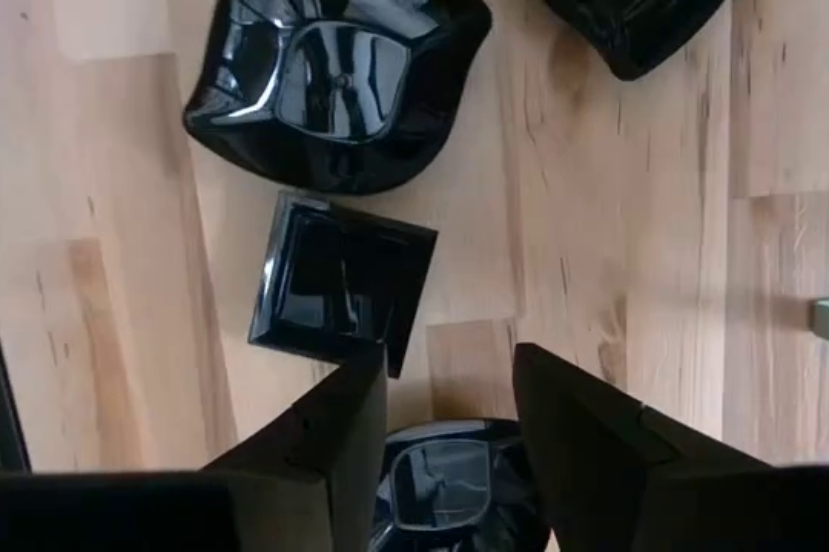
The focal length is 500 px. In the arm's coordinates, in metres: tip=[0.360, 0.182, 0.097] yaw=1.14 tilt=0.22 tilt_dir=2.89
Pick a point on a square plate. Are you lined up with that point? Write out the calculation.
Square plate: pixel (344, 287)
Going straight down, the gripper lands at: (444, 286)
Offset right in the image ~ -0.040 m
Offset up in the image ~ 0.000 m
Image right, in the arm's axes = (cos(yaw), sin(yaw)) = (cos(1.14), sin(1.14)) = (0.418, 0.909)
Image up, in the arm's axes = (-sin(yaw), cos(yaw)) = (-0.909, 0.418)
Move = offset right * image right + offset up * image up = -0.040 * (0.418, 0.909) + 0.000 * (-0.909, 0.418) = (-0.017, -0.036) m
Goal = tip + move = (0.360, 0.182) + (-0.017, -0.036) = (0.343, 0.146) m
Length of the move = sqrt((-0.017)**2 + (-0.036)**2) = 0.040 m
Lined up (within 0.02 m)? 0.040 >= 0.02, so no
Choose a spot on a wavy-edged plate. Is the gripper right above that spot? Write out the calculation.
Wavy-edged plate: pixel (336, 69)
Going straight down, the gripper lands at: (444, 286)
Offset right in the image ~ -0.039 m
Offset up in the image ~ 0.079 m
Image right, in the arm's axes = (cos(yaw), sin(yaw)) = (cos(1.14), sin(1.14)) = (0.418, 0.909)
Image up, in the arm's axes = (-sin(yaw), cos(yaw)) = (-0.909, 0.418)
Move = offset right * image right + offset up * image up = -0.039 * (0.418, 0.909) + 0.079 * (-0.909, 0.418) = (-0.088, -0.002) m
Goal = tip + move = (0.360, 0.182) + (-0.088, -0.002) = (0.272, 0.180) m
Length of the move = sqrt((-0.088)**2 + (-0.002)**2) = 0.088 m
Lined up (within 0.02 m)? 0.088 >= 0.02, so no
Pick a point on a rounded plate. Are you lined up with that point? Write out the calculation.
Rounded plate: pixel (450, 479)
Going straight down, the gripper lands at: (444, 286)
Offset right in the image ~ 0.004 m
Offset up in the image ~ -0.082 m
Image right, in the arm's axes = (cos(yaw), sin(yaw)) = (cos(1.14), sin(1.14)) = (0.418, 0.909)
Image up, in the arm's axes = (-sin(yaw), cos(yaw)) = (-0.909, 0.418)
Move = offset right * image right + offset up * image up = 0.004 * (0.418, 0.909) + (-0.082) * (-0.909, 0.418) = (0.076, -0.031) m
Goal = tip + move = (0.360, 0.182) + (0.076, -0.031) = (0.436, 0.151) m
Length of the move = sqrt(0.076**2 + (-0.031)**2) = 0.082 m
Lined up (within 0.02 m)? 0.082 >= 0.02, so no
